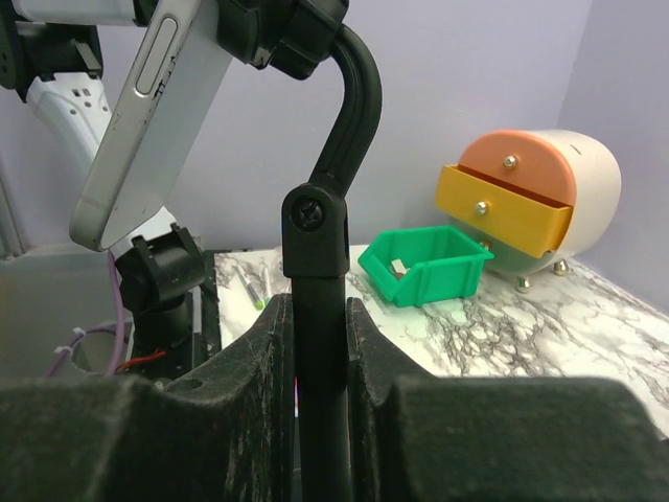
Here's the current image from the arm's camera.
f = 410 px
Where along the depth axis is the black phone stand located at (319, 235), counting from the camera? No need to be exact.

roughly 5 inches

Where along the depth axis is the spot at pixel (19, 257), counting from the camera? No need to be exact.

roughly 26 inches

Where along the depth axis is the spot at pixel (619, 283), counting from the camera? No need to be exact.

roughly 30 inches

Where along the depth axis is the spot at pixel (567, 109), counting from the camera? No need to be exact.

roughly 33 inches

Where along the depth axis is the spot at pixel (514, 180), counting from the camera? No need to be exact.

roughly 26 inches

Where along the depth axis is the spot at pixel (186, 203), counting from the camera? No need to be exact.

roughly 29 inches

